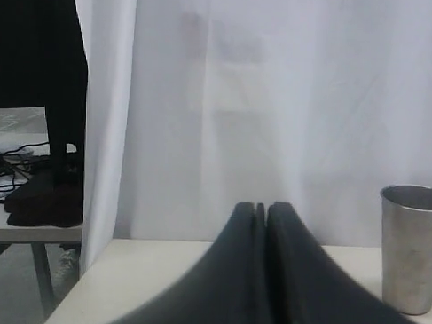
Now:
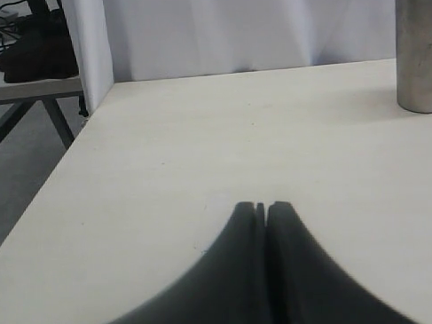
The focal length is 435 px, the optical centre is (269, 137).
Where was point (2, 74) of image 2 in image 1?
[6, 215]
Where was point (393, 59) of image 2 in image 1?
[380, 249]
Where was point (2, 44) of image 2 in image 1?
[12, 183]
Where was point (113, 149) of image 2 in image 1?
[100, 316]
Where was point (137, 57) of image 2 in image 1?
[141, 217]
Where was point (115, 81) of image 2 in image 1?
[114, 237]
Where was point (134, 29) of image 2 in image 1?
[144, 193]
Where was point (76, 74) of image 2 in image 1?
[79, 225]
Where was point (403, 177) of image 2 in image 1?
out of view
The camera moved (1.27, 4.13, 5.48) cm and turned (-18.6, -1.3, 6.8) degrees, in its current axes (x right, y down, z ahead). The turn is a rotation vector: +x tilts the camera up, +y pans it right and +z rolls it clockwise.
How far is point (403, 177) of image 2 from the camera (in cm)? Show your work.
Same point in image 1: out of view, so can't triangulate
Estimated depth ≈ 42.6 cm
